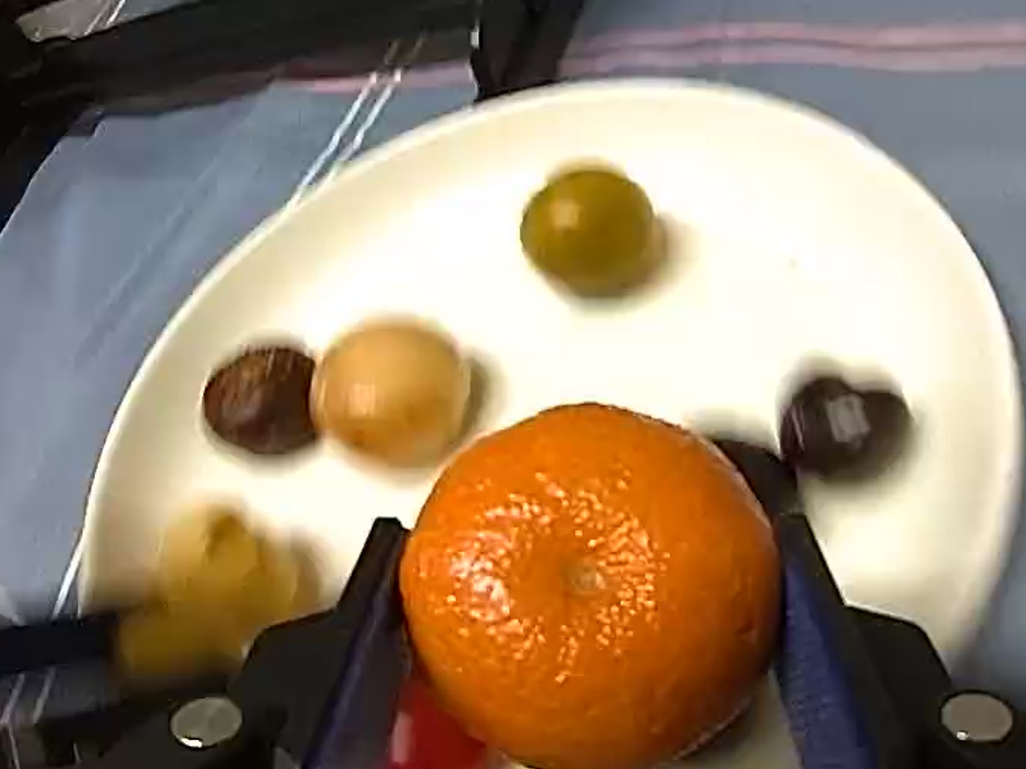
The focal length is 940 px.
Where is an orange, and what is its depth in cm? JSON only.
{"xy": [587, 557], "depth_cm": 10.4}
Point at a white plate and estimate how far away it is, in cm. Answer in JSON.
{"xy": [808, 246], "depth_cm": 26.6}
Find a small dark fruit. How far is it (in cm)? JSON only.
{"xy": [256, 404], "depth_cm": 26.5}
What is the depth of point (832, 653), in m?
0.089
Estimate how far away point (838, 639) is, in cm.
9.1
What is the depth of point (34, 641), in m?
0.160
